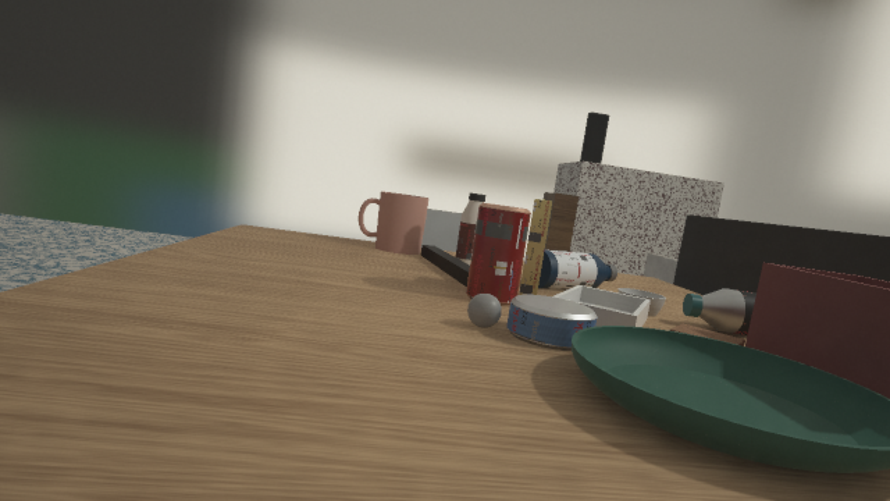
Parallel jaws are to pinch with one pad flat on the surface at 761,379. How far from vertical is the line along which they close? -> 34 degrees
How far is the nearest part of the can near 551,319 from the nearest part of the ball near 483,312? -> 0.007 metres
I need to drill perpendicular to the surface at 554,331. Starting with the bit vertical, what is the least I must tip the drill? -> 90 degrees
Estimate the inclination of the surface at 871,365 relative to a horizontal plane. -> 90 degrees
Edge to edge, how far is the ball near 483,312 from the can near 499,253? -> 0.096 metres
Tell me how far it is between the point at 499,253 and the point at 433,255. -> 0.299 metres
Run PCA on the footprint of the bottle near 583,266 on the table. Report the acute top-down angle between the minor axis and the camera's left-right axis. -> 58 degrees
